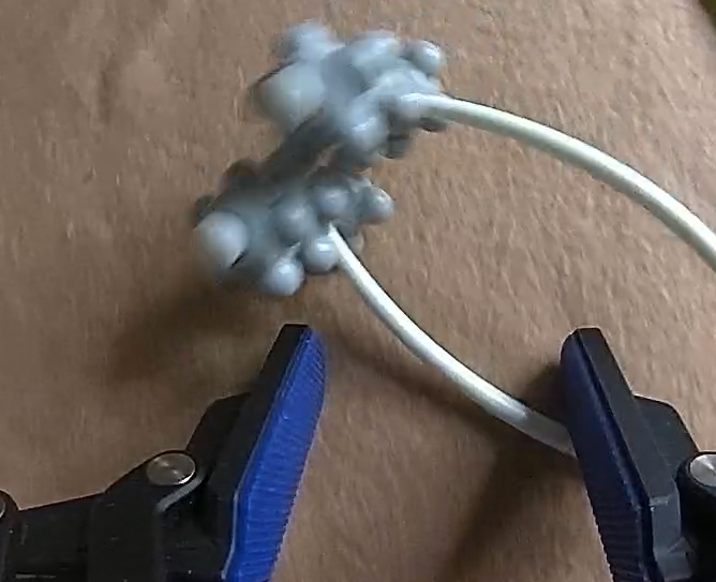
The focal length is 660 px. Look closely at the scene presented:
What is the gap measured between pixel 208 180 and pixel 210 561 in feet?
0.291

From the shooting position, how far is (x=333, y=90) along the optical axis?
99mm

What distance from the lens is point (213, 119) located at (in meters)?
0.145

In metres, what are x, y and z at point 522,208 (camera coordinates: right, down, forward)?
(0.033, -0.016, 0.129)

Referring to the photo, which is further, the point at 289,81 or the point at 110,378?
the point at 110,378

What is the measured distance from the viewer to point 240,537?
7.8 centimetres

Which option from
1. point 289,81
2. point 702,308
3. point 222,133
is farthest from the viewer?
point 222,133

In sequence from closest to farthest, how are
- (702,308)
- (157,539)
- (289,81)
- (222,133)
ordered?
(157,539) → (289,81) → (702,308) → (222,133)

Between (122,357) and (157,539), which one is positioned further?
(122,357)

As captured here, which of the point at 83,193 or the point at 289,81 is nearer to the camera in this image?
the point at 289,81

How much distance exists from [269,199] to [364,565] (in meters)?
0.069

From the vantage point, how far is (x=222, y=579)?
72 millimetres

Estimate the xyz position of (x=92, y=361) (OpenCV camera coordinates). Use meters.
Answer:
(-0.057, 0.017, 0.134)

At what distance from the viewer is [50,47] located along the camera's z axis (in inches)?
6.24

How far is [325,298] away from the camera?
5.15 inches

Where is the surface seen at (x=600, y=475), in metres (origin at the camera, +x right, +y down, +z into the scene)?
(0.035, 0.028, 0.091)

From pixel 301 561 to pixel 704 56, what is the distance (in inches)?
5.51

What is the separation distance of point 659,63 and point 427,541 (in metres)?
0.114

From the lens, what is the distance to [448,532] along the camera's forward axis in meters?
0.117

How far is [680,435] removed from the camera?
0.290 feet

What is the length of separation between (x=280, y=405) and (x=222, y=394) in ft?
0.104

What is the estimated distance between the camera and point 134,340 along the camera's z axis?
0.440ft

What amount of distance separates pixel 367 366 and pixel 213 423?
36mm
